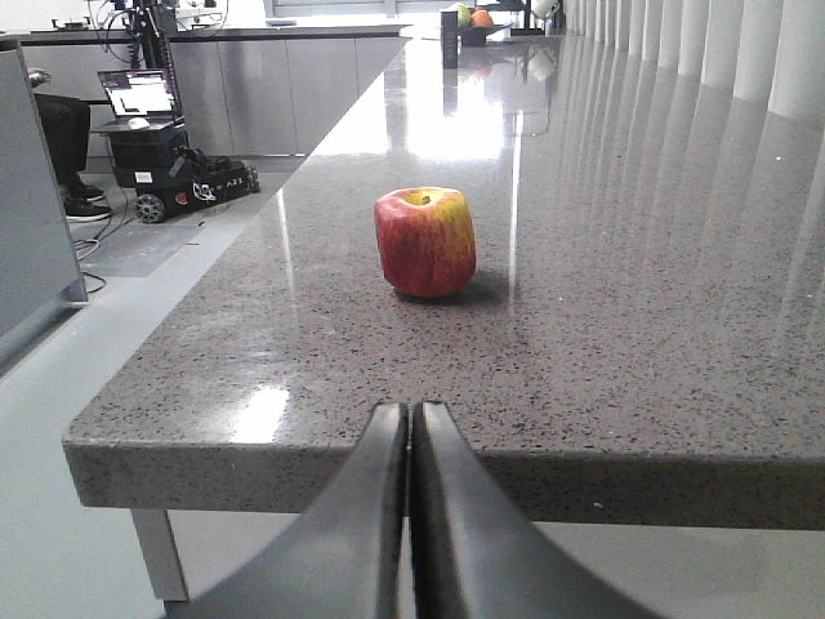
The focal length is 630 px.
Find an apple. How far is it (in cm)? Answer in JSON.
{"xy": [426, 243], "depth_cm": 38.8}
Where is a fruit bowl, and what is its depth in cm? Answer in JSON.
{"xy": [471, 19], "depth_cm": 223.5}
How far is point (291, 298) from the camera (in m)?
0.423
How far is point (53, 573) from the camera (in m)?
1.310
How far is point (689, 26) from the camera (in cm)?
130.6
